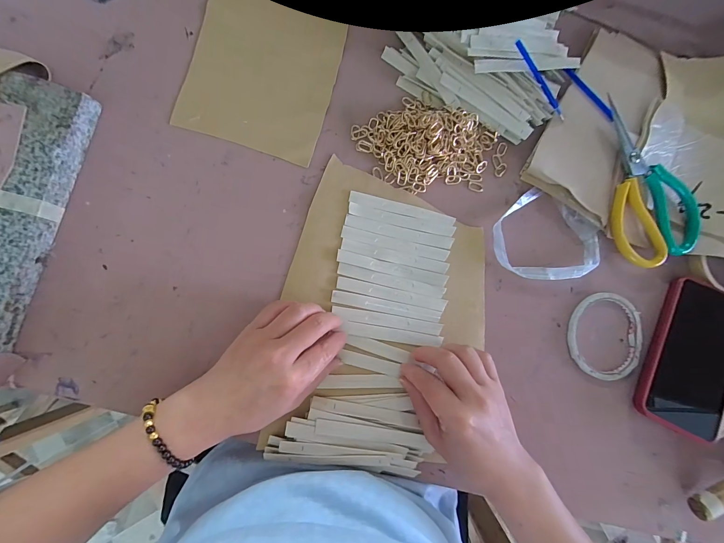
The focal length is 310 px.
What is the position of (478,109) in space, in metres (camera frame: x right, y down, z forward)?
(0.131, -0.181, 0.350)

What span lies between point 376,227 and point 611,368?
0.307 m

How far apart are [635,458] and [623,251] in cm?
22.7

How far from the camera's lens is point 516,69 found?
1.083 feet

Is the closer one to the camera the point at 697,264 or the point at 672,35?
the point at 697,264

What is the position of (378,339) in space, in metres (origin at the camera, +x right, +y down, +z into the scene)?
(0.017, 0.070, 0.322)

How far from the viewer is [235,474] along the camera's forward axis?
0.305 meters

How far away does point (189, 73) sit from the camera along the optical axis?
1.082 ft

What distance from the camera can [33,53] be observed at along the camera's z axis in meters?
0.308

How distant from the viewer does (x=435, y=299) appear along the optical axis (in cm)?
33.2

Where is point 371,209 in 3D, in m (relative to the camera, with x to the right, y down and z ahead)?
(0.010, -0.066, 0.333)

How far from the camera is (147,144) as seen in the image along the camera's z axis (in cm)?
31.8

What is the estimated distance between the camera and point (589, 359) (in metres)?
0.343

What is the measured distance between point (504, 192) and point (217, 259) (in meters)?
0.319

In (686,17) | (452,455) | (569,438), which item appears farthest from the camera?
(686,17)

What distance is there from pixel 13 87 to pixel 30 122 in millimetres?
36

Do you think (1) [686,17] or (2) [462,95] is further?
(1) [686,17]

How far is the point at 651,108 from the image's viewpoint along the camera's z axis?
362 millimetres

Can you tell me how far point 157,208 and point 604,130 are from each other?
0.487m

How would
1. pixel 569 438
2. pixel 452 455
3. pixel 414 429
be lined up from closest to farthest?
1. pixel 452 455
2. pixel 414 429
3. pixel 569 438

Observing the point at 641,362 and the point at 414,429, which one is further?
the point at 641,362

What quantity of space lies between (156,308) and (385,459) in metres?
0.261

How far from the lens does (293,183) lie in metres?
0.331
